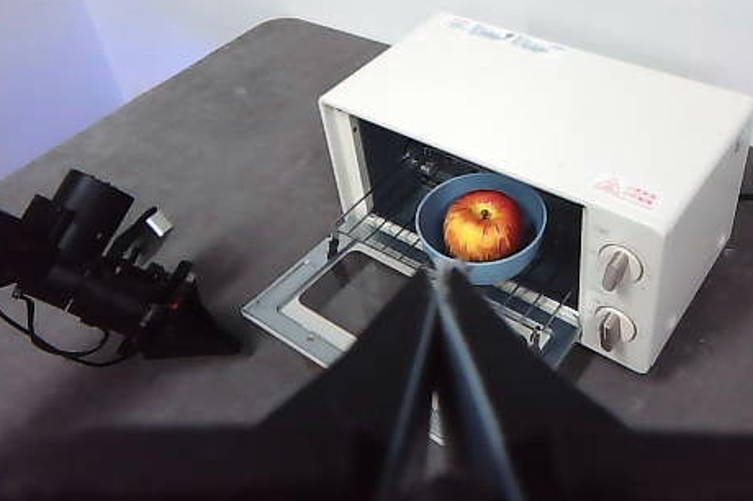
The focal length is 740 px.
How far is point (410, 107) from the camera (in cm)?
69.7
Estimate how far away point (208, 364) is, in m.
0.730
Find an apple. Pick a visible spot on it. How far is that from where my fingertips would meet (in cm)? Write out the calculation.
Where the fingertips would meet: pixel (440, 285), depth ≈ 13.4 cm
Apple: pixel (482, 225), depth ≈ 64.6 cm
Forward = object depth - fingertip depth = 64.6 - 13.4 = 51.2 cm
Right of the fingertips ≈ 3.6 cm
Down from the fingertips ≈ 4.6 cm
Distance = √(forward² + right² + down²) = √(51.2² + 3.6² + 4.6²) = 51.5 cm
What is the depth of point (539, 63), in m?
0.744
